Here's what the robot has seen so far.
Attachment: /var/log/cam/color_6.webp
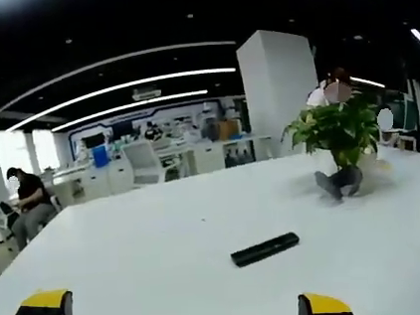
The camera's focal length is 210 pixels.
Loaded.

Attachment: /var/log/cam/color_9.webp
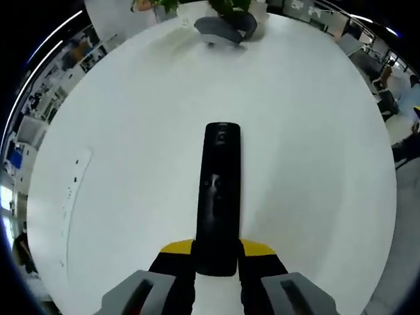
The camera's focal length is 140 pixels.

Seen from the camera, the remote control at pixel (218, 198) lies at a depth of 11 cm.
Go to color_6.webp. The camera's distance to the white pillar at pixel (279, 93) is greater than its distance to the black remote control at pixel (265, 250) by 253 cm.
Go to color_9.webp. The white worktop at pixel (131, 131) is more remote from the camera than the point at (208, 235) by 7 cm.
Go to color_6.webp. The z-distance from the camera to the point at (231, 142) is 294 cm.
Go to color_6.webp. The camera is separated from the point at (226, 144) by 298 cm.
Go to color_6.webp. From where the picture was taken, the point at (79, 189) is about 242 cm away.
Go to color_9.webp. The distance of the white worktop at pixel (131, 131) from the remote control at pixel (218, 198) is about 15 cm.
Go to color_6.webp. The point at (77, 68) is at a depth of 273 cm.
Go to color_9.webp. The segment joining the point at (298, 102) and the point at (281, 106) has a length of 4 cm.
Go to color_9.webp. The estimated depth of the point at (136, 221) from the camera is 13 cm.
